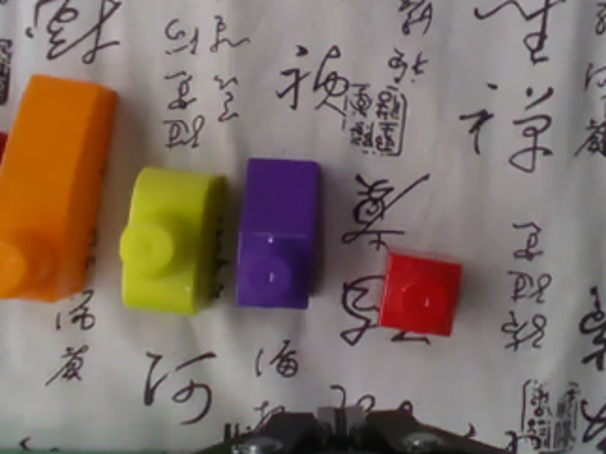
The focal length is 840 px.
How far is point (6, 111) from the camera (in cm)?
38.9
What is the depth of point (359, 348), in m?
0.388
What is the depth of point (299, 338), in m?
0.387
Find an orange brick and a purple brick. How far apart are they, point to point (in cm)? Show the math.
Orange brick: pixel (32, 254), depth ≈ 33.6 cm
Purple brick: pixel (278, 227), depth ≈ 35.2 cm
Gap across the image ≈ 9.6 cm
Depth gap = 35.2 - 33.6 = 1.6 cm
Straight-line distance = √(gap across the image² + depth gap²) = √(9.6² + 1.6²) = 9.7 cm
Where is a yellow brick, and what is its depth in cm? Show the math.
Pixel: (169, 237)
Edges: (158, 308), (180, 173)
Size in pixels = √((180 - 158)² + (308 - 173)²) = 137 px
True size ≈ 5.8 cm
Depth = focal length · true size / size in pixels = 840 · 5.8 / 137 = 35.6 cm
